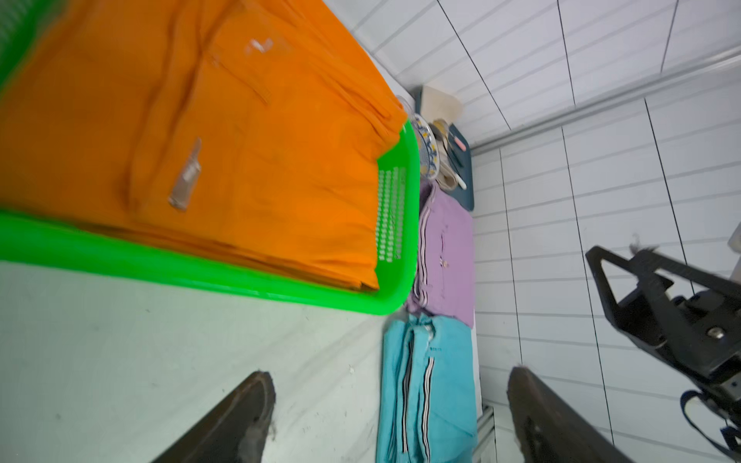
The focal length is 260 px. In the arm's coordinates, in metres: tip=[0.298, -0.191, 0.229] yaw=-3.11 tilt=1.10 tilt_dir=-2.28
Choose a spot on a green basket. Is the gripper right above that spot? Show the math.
Green basket: pixel (181, 269)
Spot straight below the gripper: (374, 376)
Offset right in the picture ~ -0.031 m
Offset up in the picture ~ 0.043 m
Picture right, in the arm's axes = (cos(yaw), sin(yaw)) = (cos(-3.11), sin(-3.11)) = (-1.000, -0.032)
Picture up, in the arm's axes = (-sin(yaw), cos(yaw)) = (0.032, -1.000)
Move = offset right * picture right + offset up * picture up = -0.031 * (-1.000, -0.032) + 0.043 * (0.032, -1.000) = (0.032, -0.042) m
Goal = tip + move = (0.298, -0.191) + (0.032, -0.042) = (0.330, -0.233) m
Length of the move = sqrt(0.032**2 + (-0.042)**2) = 0.053 m
Lined up (within 0.02 m)? 0.053 >= 0.02, so no
